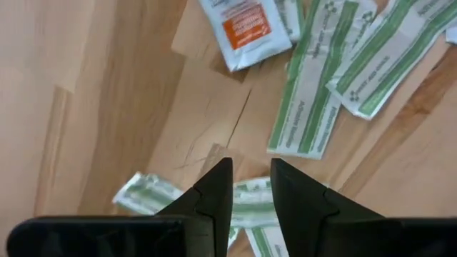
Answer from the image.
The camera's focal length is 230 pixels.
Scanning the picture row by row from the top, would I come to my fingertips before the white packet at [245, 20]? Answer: No.
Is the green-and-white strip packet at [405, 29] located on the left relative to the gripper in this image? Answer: No.
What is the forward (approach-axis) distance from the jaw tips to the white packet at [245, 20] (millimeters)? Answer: 33 mm.
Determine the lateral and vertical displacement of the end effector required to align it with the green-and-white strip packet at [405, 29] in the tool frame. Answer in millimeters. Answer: 79 mm right; 64 mm up.
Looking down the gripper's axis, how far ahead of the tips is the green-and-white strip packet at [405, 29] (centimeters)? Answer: 3.1 cm.
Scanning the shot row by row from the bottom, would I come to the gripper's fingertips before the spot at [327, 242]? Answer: No.
